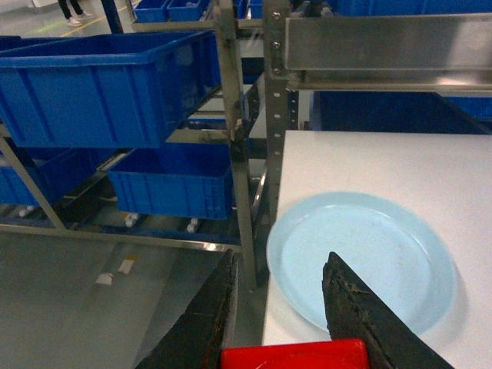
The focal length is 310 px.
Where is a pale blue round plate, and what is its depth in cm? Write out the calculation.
Pixel: (361, 262)
Opposite edges: (266, 261), (453, 264)
Size in pixels = √((453 − 266)² + (264 − 261)²) = 187 px
Real size ≈ 18.7 cm
Distance from the camera = focal length × real size ÷ size in pixels = 310 × 18.7 ÷ 187 = 31.0 cm
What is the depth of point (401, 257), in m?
0.334
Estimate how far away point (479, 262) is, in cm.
32.7
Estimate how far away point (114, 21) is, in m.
1.280
